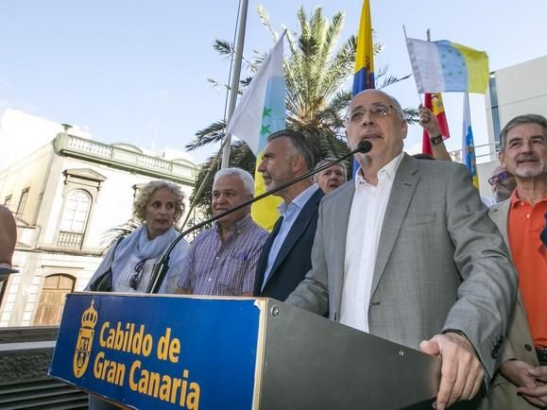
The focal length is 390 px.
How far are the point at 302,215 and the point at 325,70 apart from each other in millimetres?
11244

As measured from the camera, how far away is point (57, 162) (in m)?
19.8

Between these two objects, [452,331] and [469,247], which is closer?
[452,331]

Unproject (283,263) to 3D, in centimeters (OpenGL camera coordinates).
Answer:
(6, -32, -213)

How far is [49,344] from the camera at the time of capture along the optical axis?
11.4 ft

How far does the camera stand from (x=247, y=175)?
3029 mm

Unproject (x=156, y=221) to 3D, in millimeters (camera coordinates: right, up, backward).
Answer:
(-982, -139, -3281)

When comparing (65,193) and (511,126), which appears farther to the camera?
(65,193)

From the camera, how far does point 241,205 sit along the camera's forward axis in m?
1.46

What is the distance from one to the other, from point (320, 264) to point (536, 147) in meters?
1.42

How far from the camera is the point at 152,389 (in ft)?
2.41

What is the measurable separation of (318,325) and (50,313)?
21381mm

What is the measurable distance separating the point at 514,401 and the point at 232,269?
1.65 meters

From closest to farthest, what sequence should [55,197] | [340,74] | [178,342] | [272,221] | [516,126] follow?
[178,342] < [516,126] < [272,221] < [340,74] < [55,197]

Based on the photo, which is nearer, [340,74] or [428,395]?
[428,395]

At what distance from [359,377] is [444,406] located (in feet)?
0.73

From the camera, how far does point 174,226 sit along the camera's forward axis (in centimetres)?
346

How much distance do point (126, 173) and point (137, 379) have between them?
22180 mm

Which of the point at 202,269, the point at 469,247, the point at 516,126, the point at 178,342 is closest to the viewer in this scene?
the point at 178,342

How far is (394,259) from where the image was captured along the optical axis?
135cm

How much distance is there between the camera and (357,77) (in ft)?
15.7

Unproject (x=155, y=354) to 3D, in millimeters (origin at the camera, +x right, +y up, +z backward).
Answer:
(-224, -284, -741)

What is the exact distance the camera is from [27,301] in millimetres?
18013
